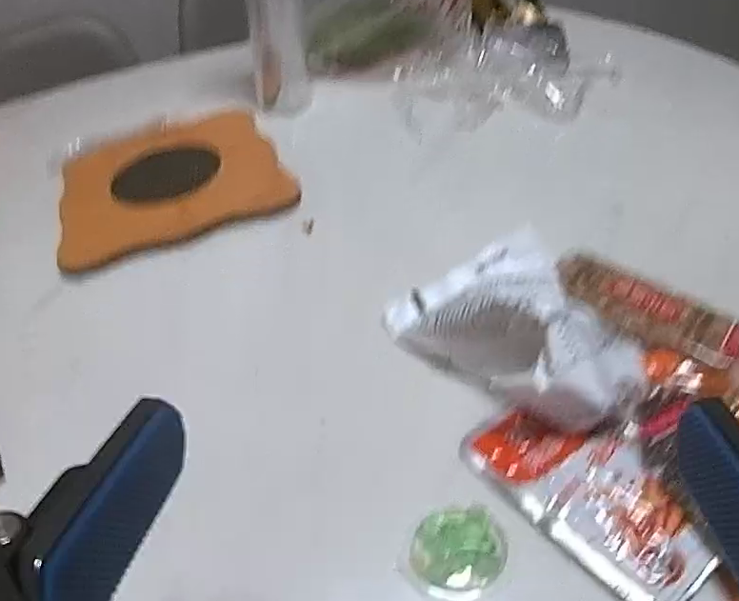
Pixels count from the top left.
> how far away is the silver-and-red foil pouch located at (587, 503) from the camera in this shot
Close to 21.9 cm.
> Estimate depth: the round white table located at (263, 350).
Depth: 30.5 cm.
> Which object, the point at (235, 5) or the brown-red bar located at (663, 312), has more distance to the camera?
I think the point at (235, 5).
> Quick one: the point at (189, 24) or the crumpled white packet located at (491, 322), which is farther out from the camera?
The point at (189, 24) is farther.
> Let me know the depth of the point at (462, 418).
It's roughly 26.6 cm from the lens.
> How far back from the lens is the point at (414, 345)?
Estimated at 30.0 cm.
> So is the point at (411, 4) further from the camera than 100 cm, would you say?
No
